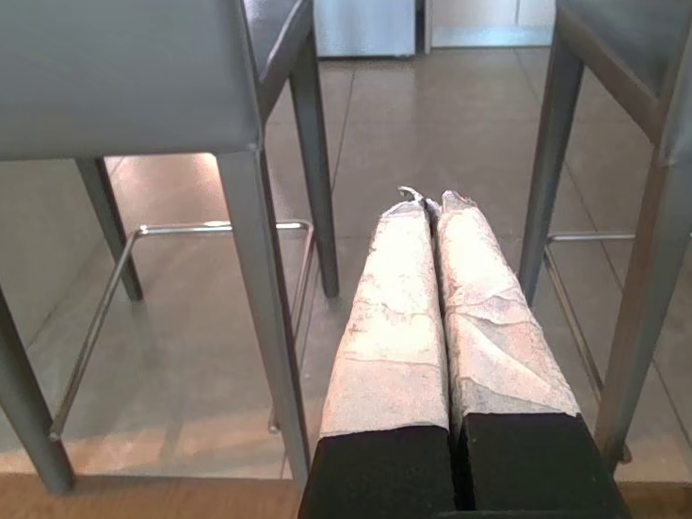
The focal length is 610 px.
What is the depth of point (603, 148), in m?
1.691
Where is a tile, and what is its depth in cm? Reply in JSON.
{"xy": [455, 85], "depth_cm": 210.7}
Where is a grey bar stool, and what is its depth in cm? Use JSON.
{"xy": [24, 33], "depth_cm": 48.2}
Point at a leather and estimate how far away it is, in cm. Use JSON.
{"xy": [622, 28], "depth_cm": 70.5}
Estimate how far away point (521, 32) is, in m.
2.348
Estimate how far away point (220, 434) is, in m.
0.954
